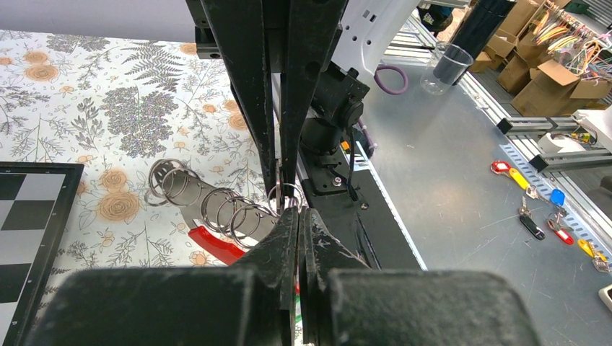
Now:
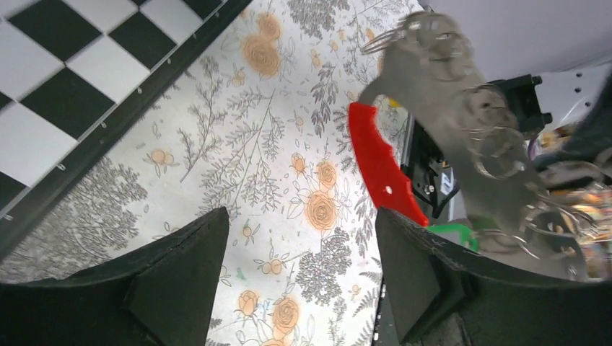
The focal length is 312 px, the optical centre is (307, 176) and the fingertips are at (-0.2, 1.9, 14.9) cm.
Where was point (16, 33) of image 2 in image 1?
out of view
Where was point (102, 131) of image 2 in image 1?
out of view
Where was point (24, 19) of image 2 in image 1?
out of view
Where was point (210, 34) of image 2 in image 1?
[57, 230]
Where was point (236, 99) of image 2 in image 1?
[114, 255]
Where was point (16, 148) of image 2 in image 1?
out of view
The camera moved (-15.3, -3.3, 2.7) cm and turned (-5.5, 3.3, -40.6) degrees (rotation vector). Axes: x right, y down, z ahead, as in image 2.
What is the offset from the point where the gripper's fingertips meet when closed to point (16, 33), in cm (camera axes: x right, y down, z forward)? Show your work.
Match in image 1: out of view, so can't triangulate
Depth by eye ≈ 18.2 cm
Right of the camera ≈ -17.2 cm
Down from the camera ≈ -8.4 cm
From the fingertips = (right, down, depth) − fingertips = (-17.2, -8.4, 18.2) − (-0.2, 1.9, 14.9) = (-17.0, -10.3, 3.3) cm
Would closing now pinch that exact spot? no
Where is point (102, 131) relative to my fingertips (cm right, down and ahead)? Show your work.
Match in image 1: out of view, so can't triangulate
Depth by eye ≈ 19.8 cm
Right of the camera ≈ -13.2 cm
Down from the camera ≈ -2.9 cm
From the fingertips = (right, down, depth) − fingertips = (-13.2, -2.9, 19.8) − (-0.2, 1.9, 14.9) = (-13.0, -4.8, 4.9) cm
Would closing now pinch that exact spot? no
